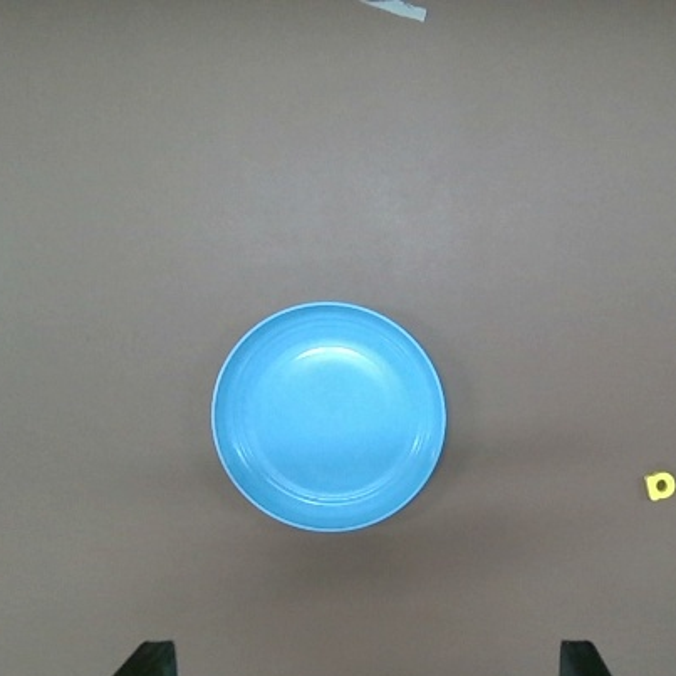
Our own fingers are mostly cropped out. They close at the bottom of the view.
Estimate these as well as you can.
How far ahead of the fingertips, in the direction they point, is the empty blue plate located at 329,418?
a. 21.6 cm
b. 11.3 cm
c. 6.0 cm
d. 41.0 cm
d.
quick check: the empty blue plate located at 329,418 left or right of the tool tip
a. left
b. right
a.
